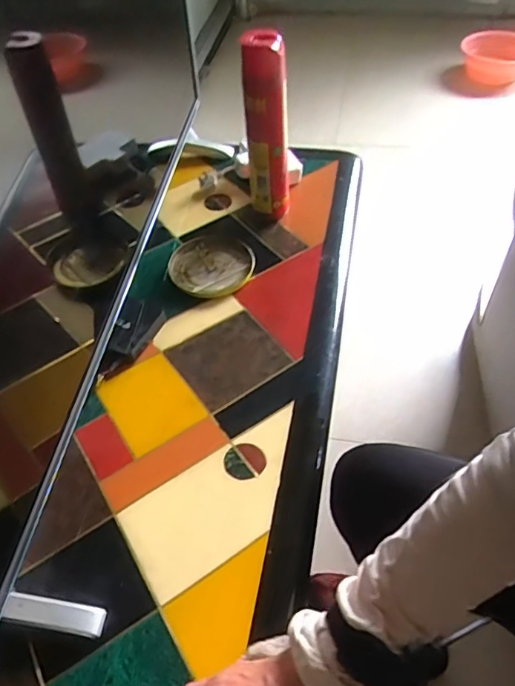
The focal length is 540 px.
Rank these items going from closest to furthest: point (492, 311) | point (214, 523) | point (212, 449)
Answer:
point (214, 523)
point (212, 449)
point (492, 311)

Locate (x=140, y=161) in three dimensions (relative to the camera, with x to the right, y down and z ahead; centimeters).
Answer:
(-23.6, -36.5, 109.5)

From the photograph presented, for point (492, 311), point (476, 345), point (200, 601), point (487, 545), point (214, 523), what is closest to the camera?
point (487, 545)

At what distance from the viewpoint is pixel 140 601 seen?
21.48 inches

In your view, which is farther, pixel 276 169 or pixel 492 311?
pixel 492 311

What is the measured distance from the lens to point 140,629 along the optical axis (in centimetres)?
52.3

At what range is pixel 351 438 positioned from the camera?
1.170 m

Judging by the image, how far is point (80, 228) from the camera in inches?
38.27

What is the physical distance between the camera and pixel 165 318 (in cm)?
81.8

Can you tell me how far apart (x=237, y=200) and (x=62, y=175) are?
12.52 inches

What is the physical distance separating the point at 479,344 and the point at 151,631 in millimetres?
971

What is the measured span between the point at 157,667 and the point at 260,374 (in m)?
0.379

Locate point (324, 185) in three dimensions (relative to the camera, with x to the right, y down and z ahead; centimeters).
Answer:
(13.3, -31.2, 108.2)

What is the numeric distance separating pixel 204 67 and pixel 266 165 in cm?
191.2

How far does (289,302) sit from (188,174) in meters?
0.424

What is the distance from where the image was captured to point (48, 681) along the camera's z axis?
19.81 inches

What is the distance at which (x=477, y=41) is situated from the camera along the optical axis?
2304mm

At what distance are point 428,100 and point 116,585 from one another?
6.831 ft

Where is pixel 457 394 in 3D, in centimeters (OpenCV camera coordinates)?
(45.7, 12.0, 123.1)

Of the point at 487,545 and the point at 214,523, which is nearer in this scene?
the point at 487,545

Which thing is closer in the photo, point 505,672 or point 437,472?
point 437,472

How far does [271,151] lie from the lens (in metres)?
0.863

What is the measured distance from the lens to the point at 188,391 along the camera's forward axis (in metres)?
0.731
